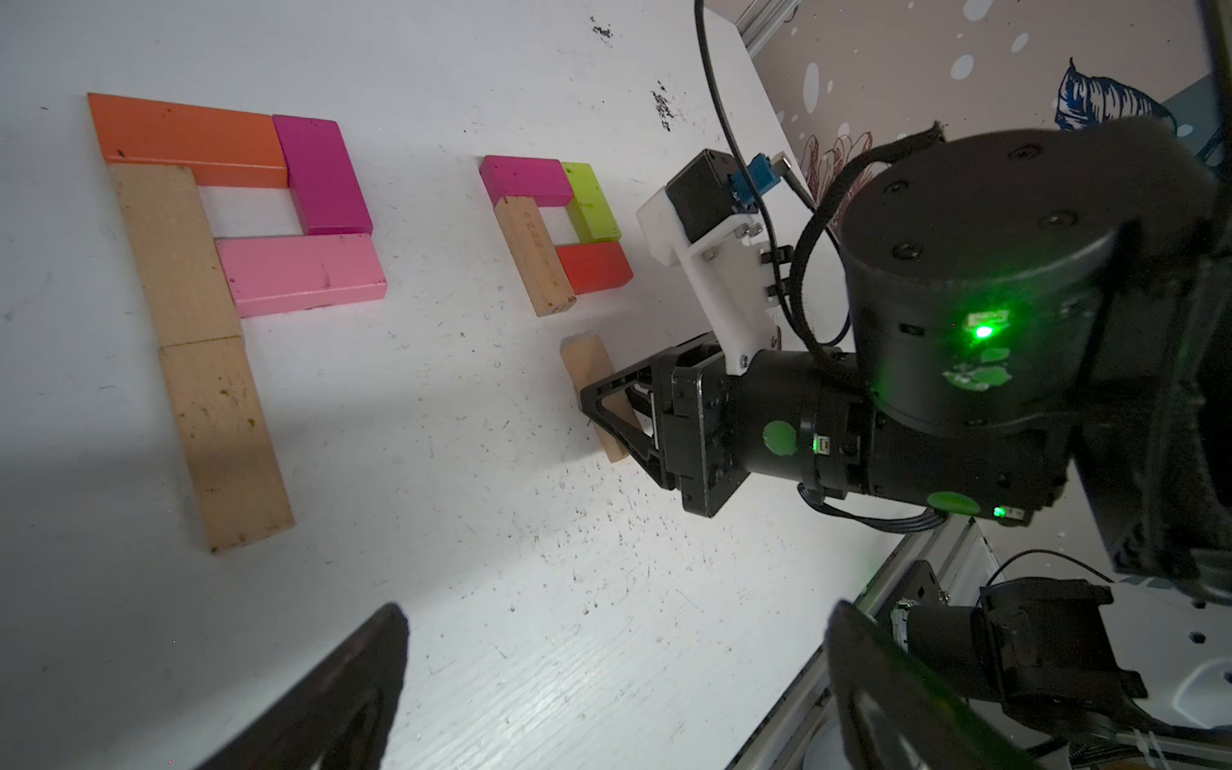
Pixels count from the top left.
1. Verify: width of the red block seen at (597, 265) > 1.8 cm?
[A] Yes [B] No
[A]
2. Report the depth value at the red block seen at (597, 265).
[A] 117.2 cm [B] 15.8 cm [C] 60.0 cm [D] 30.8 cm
[D]
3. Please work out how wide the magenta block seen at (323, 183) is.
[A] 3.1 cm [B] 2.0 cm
[A]
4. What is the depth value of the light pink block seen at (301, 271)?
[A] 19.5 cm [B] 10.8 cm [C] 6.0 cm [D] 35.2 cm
[A]
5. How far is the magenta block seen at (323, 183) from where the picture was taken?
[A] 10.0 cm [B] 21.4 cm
[B]
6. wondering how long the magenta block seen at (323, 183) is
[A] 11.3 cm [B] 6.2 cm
[B]
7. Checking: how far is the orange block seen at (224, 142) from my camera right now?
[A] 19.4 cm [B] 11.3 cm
[A]
